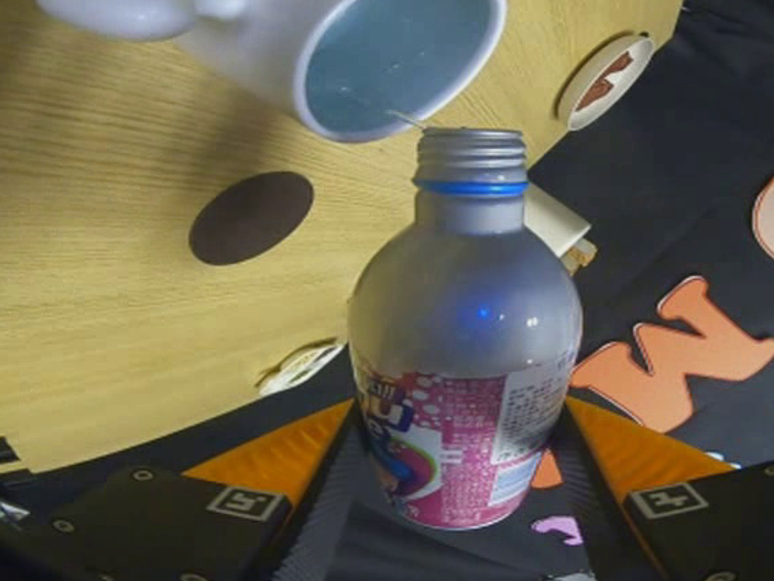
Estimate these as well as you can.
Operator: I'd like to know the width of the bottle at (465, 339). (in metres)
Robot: I'd estimate 0.063 m.
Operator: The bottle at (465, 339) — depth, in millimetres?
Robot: 100 mm.
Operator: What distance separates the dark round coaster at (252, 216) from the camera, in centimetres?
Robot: It's roughly 28.8 cm from the lens.
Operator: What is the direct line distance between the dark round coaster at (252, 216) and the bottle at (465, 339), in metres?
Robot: My estimate is 0.239 m.
